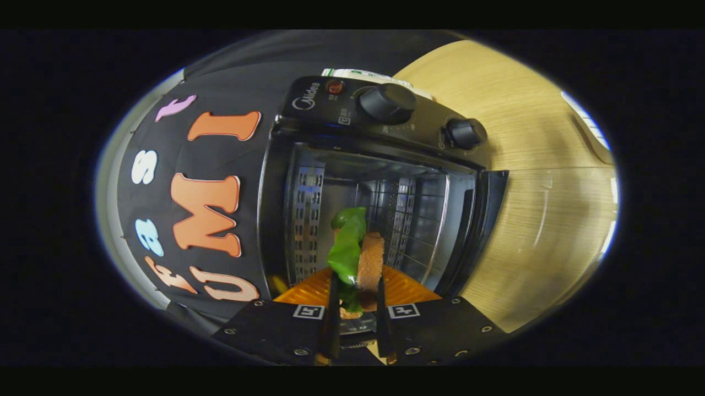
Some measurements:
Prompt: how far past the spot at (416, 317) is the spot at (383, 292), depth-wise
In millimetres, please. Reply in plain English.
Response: The front-to-back separation from the spot at (416, 317) back to the spot at (383, 292) is 33 millimeters.

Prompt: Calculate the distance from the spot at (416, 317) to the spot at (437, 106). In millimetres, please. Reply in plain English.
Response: The estimated distance from the spot at (437, 106) to the spot at (416, 317) is 174 millimeters.

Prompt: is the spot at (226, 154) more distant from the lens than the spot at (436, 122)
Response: yes

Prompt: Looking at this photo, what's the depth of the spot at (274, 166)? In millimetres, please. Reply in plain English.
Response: The distance from the camera to the spot at (274, 166) is 96 millimeters.

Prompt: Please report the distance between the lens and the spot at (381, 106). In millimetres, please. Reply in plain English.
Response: The camera is separated from the spot at (381, 106) by 99 millimeters.

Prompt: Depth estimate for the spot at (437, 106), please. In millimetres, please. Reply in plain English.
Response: Seen from the camera, the spot at (437, 106) lies at a depth of 123 millimeters.

